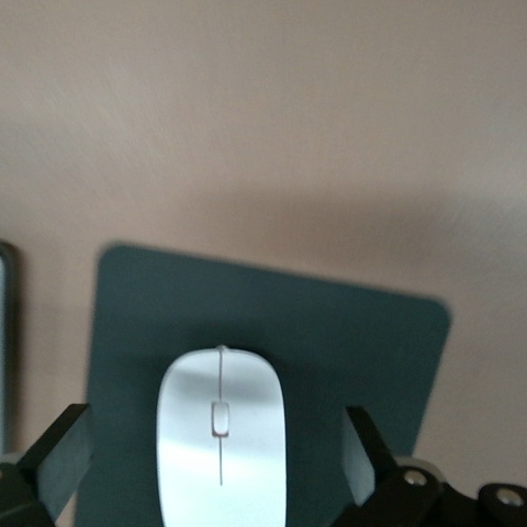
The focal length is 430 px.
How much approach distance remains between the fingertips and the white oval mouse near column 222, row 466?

15mm

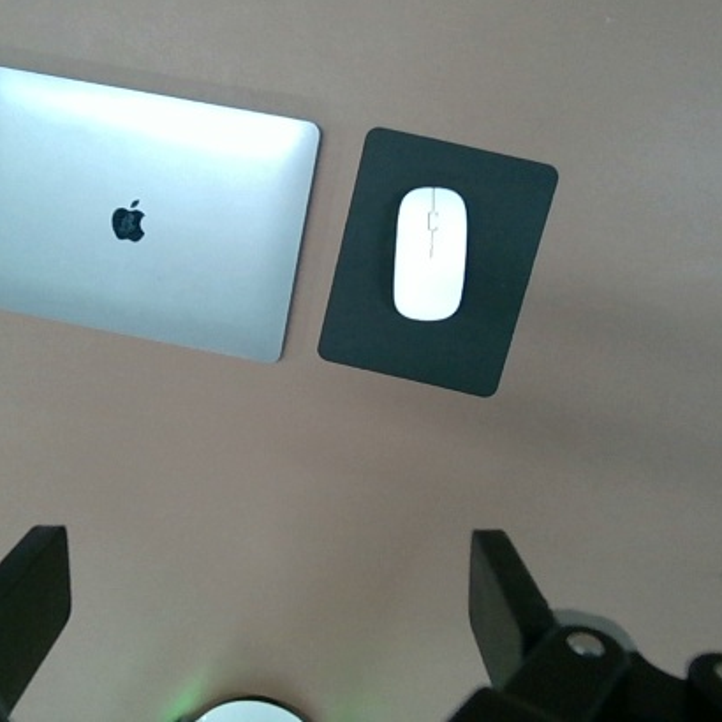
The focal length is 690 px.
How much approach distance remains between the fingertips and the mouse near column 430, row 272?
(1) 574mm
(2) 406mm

2

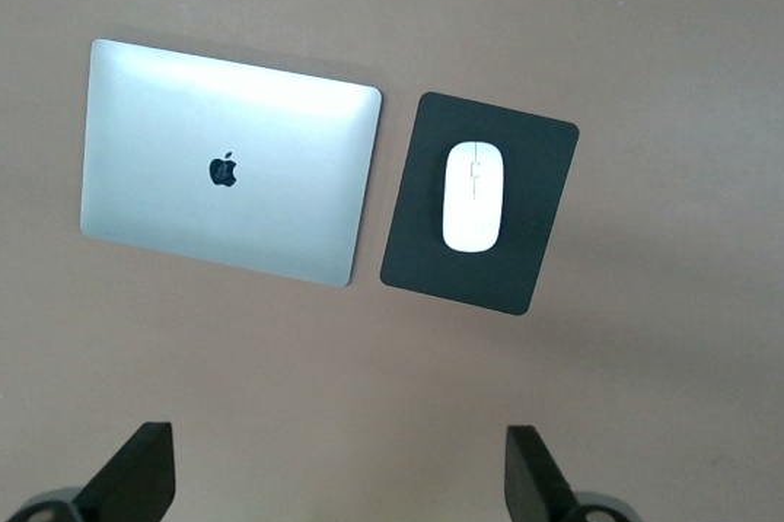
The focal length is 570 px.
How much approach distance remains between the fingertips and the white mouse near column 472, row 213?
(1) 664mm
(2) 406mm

2

